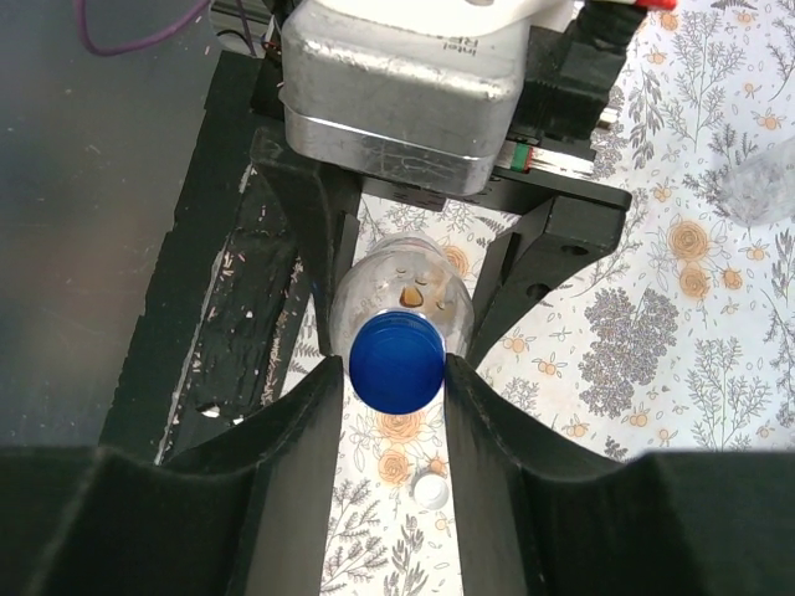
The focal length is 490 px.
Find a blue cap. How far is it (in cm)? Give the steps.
Pixel: (399, 348)
Opposite edges: (396, 312), (396, 414)
Size in the image = 414 - 312 = 102 px
Physical size ≈ 3.2 cm
Distance = focal length * physical size / size in the image = 490 * 3.2 / 102 = 15.4 cm
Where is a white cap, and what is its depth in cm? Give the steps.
Pixel: (431, 491)
Opposite edges: (431, 473), (431, 509)
Size in the image = 509 - 473 = 36 px
Physical size ≈ 3.1 cm
Distance = focal length * physical size / size in the image = 490 * 3.1 / 36 = 42.2 cm
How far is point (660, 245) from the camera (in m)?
0.468
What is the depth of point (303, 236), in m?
0.179
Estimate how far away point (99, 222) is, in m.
0.448
